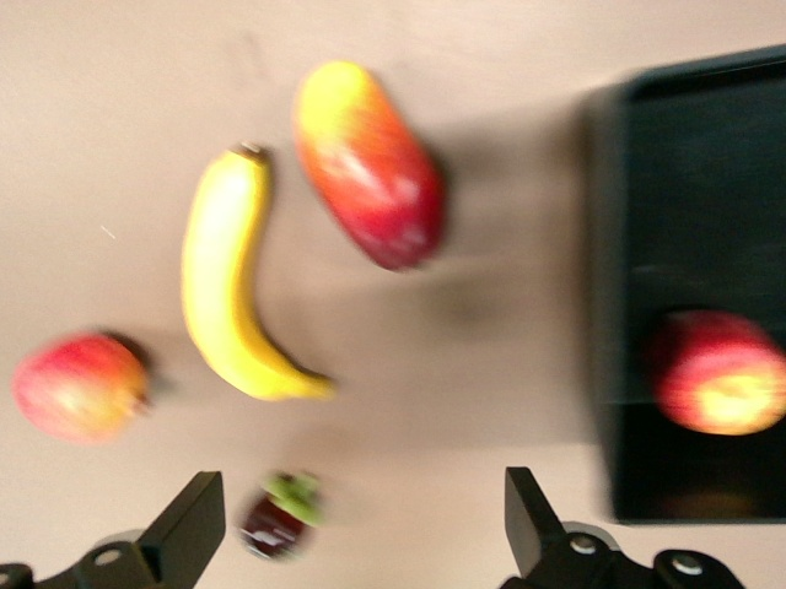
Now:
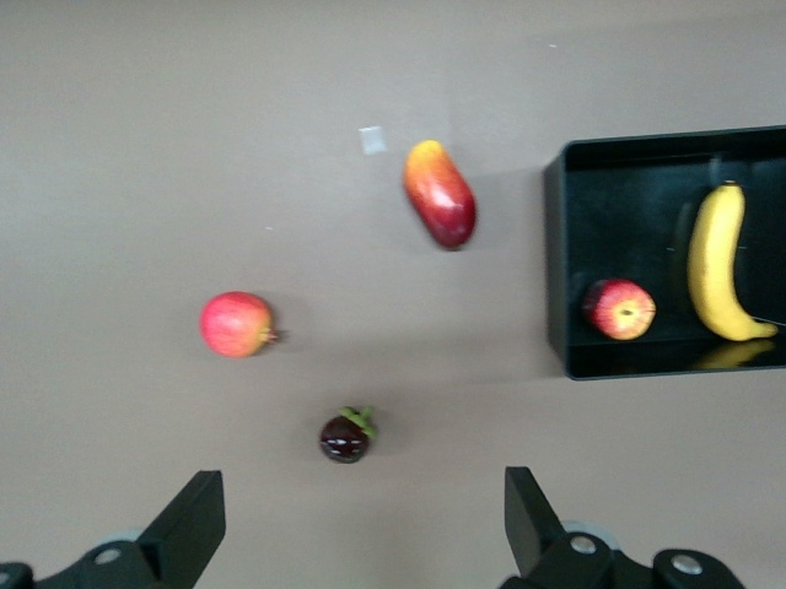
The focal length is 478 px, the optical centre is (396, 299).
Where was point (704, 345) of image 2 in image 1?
out of view
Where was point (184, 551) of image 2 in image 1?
on the gripper
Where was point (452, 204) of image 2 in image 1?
[390, 197]
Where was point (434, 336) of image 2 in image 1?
[392, 389]
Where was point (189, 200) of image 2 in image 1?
out of view
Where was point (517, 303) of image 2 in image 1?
[528, 341]
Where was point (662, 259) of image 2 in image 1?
out of view
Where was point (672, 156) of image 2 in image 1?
out of view
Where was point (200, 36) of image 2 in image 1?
out of view
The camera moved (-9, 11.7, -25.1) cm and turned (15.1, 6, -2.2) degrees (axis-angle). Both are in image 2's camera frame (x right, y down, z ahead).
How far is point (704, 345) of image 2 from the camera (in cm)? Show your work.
In image 1: out of view, so can't triangulate
Depth by eye ≈ 55.1 cm
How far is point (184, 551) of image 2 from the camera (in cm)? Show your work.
In image 1: it moves with the camera, so can't triangulate
Depth by eye ≈ 12.3 cm
